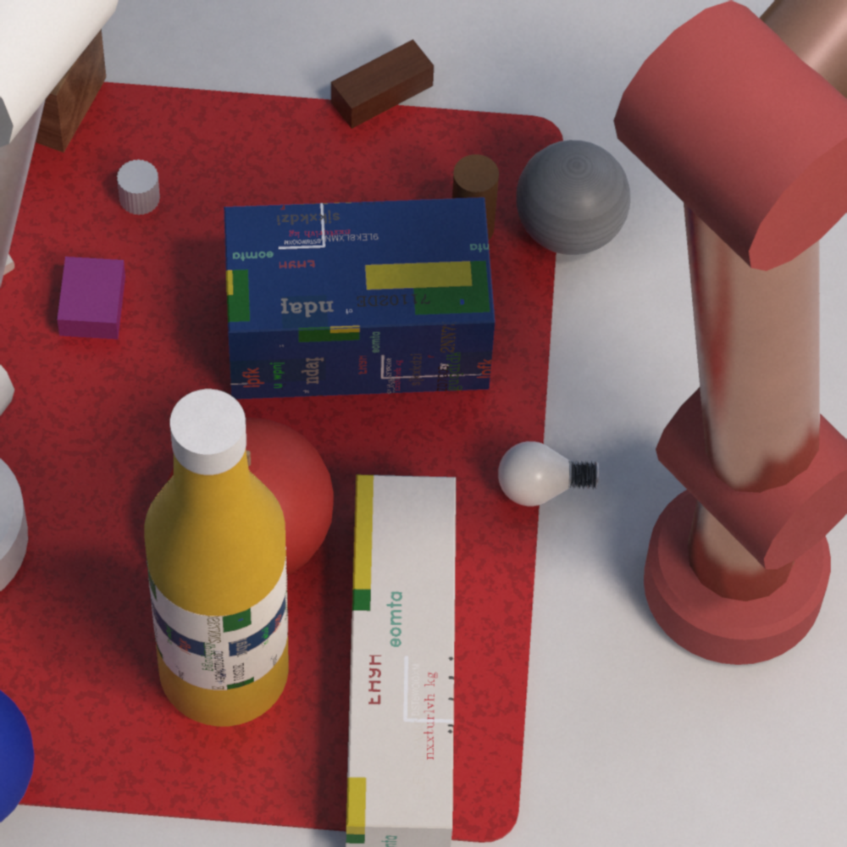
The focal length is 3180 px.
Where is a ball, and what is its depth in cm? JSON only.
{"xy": [572, 197], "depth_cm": 154.5}
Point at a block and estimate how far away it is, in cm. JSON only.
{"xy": [382, 84], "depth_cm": 161.7}
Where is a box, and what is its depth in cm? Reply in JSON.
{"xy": [358, 297], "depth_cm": 150.0}
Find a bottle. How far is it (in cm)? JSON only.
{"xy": [217, 570], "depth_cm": 133.1}
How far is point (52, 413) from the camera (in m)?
1.538
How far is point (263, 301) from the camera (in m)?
1.497
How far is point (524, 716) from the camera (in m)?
1.466
